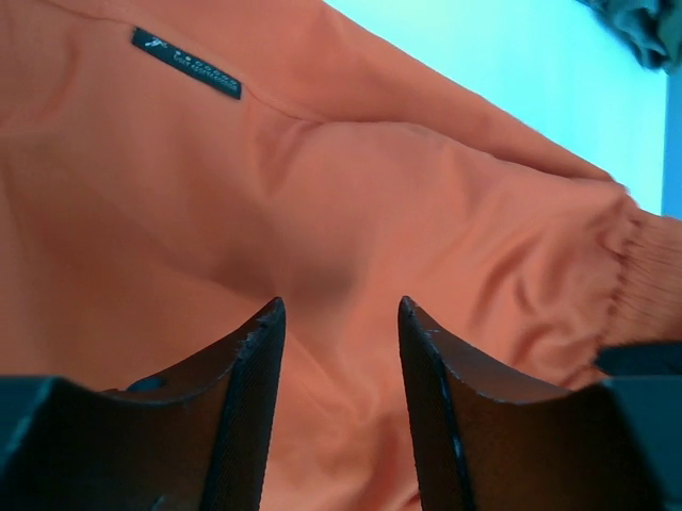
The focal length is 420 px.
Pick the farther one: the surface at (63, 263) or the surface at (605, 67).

The surface at (605, 67)

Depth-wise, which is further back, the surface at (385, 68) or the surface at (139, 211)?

The surface at (385, 68)

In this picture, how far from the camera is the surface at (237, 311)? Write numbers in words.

Sixteen centimetres

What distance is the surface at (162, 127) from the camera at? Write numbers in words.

Fifteen centimetres

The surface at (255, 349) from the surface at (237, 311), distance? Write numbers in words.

Six centimetres

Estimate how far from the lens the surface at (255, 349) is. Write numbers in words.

Ten centimetres

